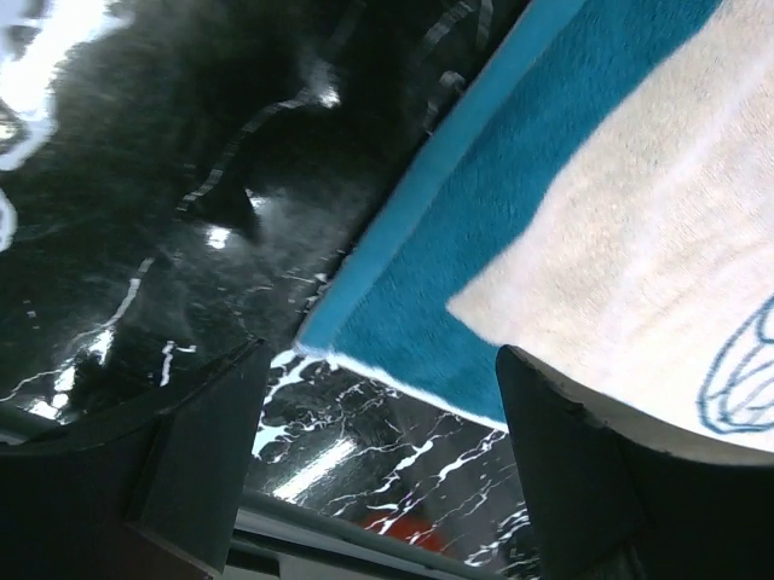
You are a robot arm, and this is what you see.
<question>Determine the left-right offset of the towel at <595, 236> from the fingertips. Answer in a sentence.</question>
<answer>Seen from the wrist camera, the towel at <595, 236> is offset from the fingertips by 9.4 centimeters right.</answer>
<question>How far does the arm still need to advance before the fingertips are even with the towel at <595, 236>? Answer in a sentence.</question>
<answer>The forward distance from the fingertips along the approach axis to the towel at <595, 236> is 7.5 centimeters.</answer>
